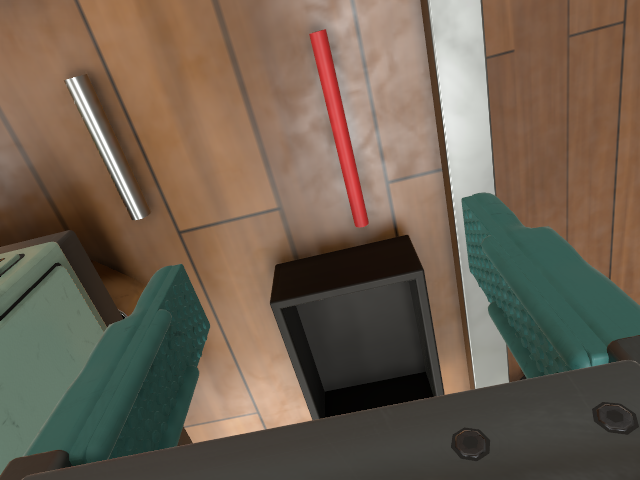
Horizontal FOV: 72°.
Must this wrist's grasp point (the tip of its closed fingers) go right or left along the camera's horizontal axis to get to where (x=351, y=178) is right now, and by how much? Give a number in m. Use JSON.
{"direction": "right", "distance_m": 0.022}

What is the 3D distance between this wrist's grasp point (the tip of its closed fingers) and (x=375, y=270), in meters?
0.19

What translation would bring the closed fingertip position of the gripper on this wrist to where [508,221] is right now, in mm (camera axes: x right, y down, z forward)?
(49, -14, -32)

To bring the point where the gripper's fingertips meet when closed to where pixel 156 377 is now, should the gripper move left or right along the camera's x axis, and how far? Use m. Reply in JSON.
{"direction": "left", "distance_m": 0.046}

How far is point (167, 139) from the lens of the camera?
0.34 meters

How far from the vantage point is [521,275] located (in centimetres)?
10.0

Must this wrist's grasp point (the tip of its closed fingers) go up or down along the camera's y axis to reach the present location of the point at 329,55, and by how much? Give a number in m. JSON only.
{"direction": "up", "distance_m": 0.137}

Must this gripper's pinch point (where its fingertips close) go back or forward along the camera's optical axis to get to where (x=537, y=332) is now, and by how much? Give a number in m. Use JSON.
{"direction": "back", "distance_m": 0.054}

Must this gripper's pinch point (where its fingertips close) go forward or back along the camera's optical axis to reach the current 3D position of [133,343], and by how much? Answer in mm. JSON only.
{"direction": "back", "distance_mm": 38}

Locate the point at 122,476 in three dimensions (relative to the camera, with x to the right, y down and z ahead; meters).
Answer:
(-0.029, 0.035, 0.065)

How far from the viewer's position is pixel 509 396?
61mm

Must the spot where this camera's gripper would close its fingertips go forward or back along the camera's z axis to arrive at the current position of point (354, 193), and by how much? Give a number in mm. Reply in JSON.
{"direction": "forward", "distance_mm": 197}

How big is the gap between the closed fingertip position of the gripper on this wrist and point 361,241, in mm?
232

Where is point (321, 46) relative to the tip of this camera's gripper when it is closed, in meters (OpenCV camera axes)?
(-0.001, -0.141, 0.148)

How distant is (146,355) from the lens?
0.11 m

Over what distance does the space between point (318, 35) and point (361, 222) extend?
0.470 ft

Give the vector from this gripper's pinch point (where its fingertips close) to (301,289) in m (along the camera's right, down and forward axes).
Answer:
(-0.017, 0.030, 0.191)

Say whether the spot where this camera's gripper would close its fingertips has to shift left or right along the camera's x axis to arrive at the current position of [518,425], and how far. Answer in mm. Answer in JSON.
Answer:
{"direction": "right", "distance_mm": 23}
